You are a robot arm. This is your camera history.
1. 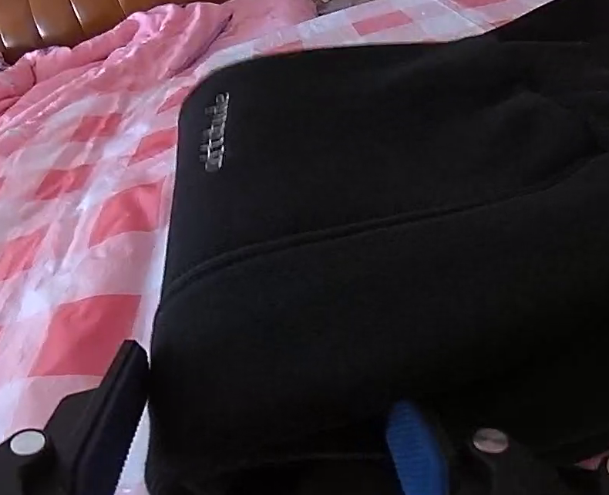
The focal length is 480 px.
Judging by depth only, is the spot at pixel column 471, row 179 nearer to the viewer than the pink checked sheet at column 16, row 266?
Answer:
Yes.
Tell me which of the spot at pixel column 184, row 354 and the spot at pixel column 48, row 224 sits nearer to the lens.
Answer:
The spot at pixel column 184, row 354.
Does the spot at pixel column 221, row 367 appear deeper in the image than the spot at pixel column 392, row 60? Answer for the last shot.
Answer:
No.
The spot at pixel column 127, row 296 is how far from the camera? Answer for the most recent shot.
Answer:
Around 24.7 centimeters.
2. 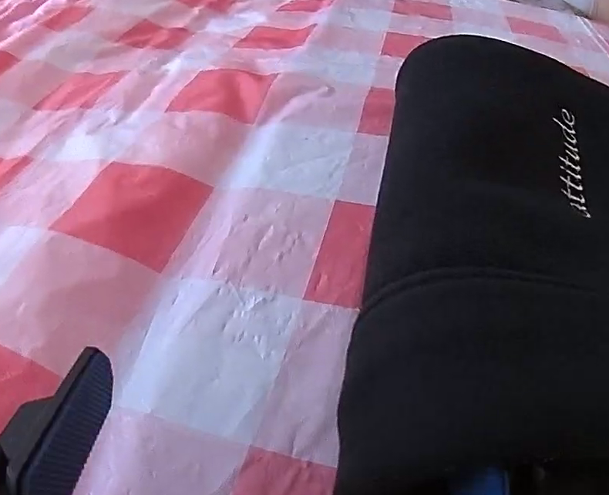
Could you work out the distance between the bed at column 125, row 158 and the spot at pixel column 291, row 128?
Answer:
Around 8.8 centimeters.
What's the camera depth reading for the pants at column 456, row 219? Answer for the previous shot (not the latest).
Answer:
Around 12.0 centimeters.
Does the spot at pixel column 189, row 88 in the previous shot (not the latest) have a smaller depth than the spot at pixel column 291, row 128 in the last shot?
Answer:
No.
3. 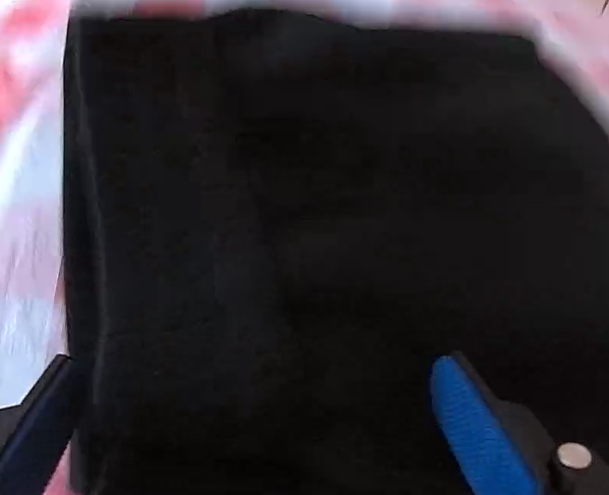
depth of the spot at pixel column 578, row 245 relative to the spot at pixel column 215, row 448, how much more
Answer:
Around 6.7 centimeters.
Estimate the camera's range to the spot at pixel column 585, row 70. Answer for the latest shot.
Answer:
Around 39.7 centimeters.
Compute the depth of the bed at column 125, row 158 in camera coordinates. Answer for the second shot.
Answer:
Around 22.7 centimeters.
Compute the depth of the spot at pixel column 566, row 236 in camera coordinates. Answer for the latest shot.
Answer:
Around 17.1 centimeters.
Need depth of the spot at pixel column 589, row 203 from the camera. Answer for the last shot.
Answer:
Around 18.7 centimeters.
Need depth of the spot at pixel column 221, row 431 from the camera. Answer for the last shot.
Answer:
Around 10.3 centimeters.
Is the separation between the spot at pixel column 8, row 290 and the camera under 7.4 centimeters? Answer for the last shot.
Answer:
No.
